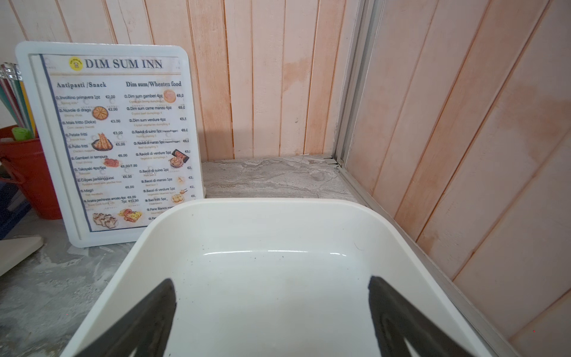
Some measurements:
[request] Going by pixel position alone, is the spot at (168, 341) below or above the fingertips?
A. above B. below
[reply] B
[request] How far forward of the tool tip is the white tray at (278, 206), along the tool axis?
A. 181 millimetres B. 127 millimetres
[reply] B
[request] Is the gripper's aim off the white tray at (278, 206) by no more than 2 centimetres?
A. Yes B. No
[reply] B
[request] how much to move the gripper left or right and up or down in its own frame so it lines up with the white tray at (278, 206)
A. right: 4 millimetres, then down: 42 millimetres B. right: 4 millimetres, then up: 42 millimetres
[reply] A
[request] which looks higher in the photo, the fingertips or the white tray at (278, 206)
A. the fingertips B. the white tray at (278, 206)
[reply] B
